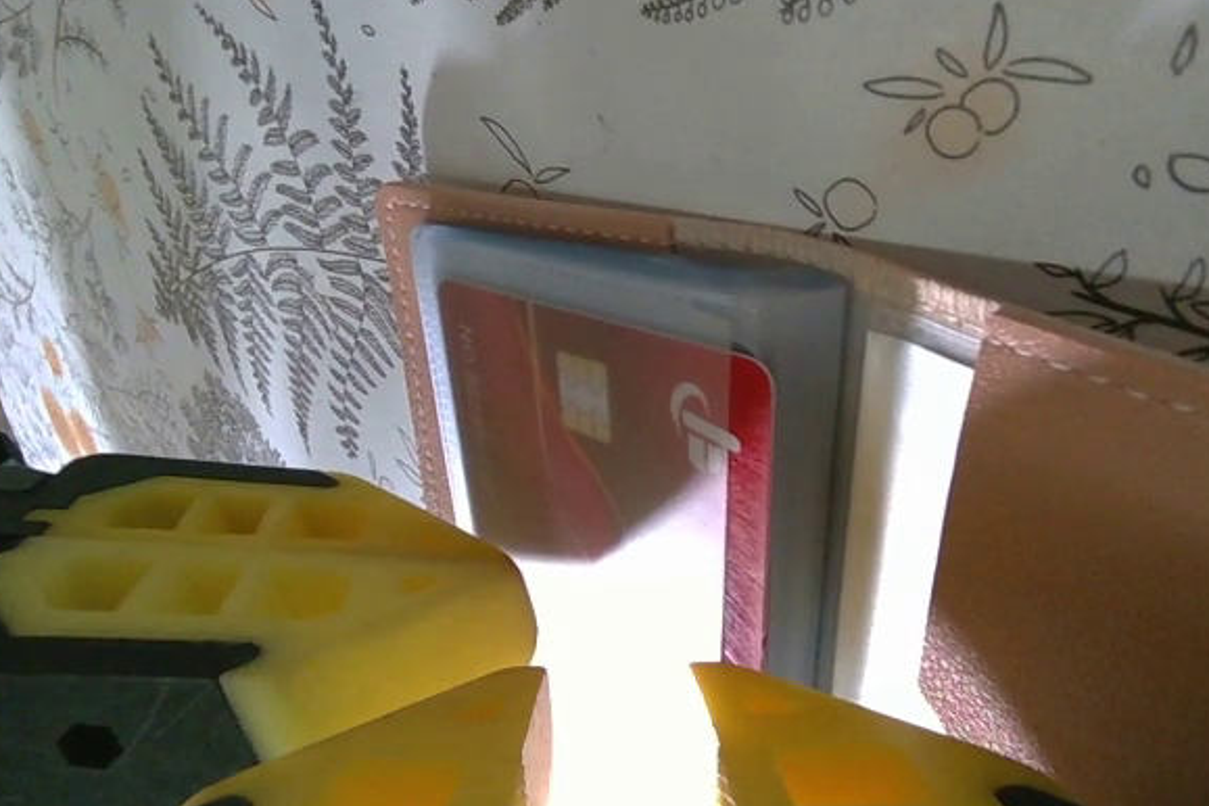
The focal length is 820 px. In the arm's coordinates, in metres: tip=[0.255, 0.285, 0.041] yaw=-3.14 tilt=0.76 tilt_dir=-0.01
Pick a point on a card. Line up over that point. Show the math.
Card: pixel (604, 424)
Where the gripper would land: (714, 623)
Error right in the image ≈ -0.018 m
Error up in the image ≈ 0.023 m
Image right, in the arm's axes = (cos(yaw), sin(yaw)) = (cos(-3.14), sin(-3.14)) = (-1.000, -0.002)
Image up, in the arm's axes = (-sin(yaw), cos(yaw)) = (0.002, -1.000)
Move = error right * image right + error up * image up = -0.018 * (-1.000, -0.002) + 0.023 * (0.002, -1.000) = (0.018, -0.023) m
Goal = tip + move = (0.255, 0.285) + (0.018, -0.023) = (0.273, 0.262) m
Length of the move = sqrt(0.018^2 + (-0.023)^2) = 0.029 m
Lined up already (within 0.02 m)? 0.029 >= 0.02, so no
